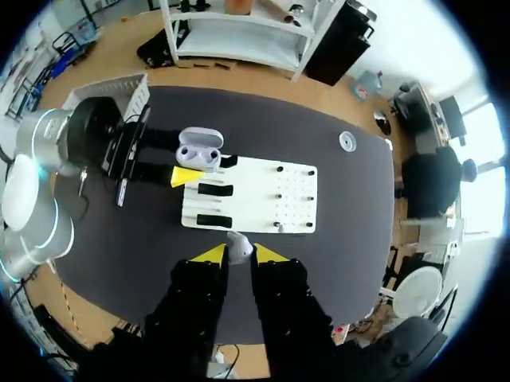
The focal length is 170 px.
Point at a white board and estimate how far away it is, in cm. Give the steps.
Pixel: (256, 207)
Edge pixels: (247, 232), (252, 158)
Span in pixels = √((252 − 247)² + (232 − 158)²) = 74 px
True span ≈ 15.8 cm
Depth = focal length × true span ÷ span in pixels = 170 × 15.8 ÷ 74 = 36.3 cm
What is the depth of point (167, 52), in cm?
104.9
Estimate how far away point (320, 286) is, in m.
0.350
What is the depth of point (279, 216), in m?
0.355
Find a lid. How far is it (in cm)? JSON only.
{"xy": [204, 137], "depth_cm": 17.3}
